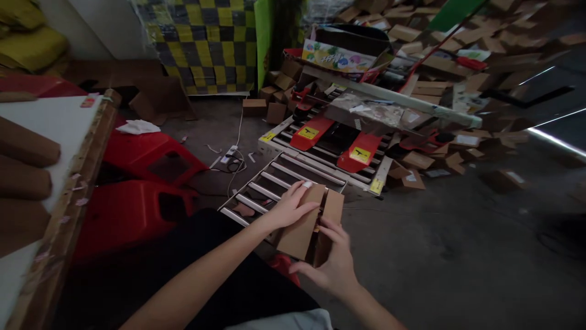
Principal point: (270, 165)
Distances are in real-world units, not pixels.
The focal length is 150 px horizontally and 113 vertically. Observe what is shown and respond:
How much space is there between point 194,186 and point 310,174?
829 millimetres

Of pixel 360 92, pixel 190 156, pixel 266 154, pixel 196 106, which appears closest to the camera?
pixel 360 92

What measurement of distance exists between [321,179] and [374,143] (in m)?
0.261

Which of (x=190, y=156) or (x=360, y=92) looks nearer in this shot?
(x=360, y=92)

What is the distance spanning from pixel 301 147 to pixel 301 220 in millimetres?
366

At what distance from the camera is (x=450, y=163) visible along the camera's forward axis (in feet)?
3.752

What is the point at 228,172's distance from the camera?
3.650ft

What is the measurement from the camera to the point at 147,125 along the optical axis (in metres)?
0.704

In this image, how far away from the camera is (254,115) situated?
1402 millimetres

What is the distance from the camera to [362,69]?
1.461 feet

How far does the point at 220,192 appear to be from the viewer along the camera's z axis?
1.006 m

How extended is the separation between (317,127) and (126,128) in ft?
2.746

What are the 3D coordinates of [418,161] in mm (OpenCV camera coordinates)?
(1056, -38, 1037)

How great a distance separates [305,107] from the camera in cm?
53.7

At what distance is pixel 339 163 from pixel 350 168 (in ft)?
0.146

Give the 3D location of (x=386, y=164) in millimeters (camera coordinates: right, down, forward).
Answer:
(475, -4, 596)

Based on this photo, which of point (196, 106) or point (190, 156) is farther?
point (196, 106)

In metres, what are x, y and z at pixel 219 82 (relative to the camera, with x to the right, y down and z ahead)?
(-0.477, -1.023, 1.349)

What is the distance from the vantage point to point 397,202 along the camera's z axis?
108.2 cm

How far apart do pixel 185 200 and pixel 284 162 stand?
2.058 feet

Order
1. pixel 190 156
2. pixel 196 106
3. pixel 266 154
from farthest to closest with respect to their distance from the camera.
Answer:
pixel 196 106 → pixel 190 156 → pixel 266 154

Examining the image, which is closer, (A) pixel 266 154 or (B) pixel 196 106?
(A) pixel 266 154

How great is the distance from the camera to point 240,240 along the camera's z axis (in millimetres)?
253
